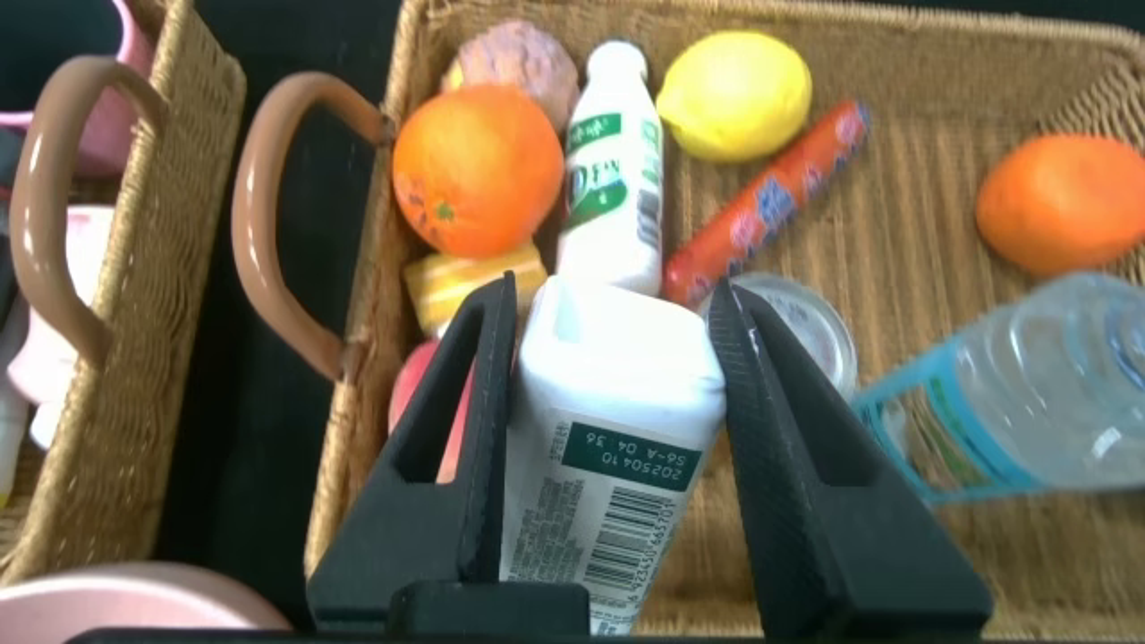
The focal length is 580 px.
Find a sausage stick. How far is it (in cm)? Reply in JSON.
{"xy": [770, 203], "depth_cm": 29.9}
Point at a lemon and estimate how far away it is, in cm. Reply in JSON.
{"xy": [734, 93], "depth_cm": 29.1}
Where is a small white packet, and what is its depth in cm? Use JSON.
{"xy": [609, 430], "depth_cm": 10.9}
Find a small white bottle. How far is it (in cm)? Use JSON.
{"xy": [610, 170], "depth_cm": 27.8}
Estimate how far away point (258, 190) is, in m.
0.185
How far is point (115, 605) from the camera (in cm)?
17.6
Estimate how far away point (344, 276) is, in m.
0.310
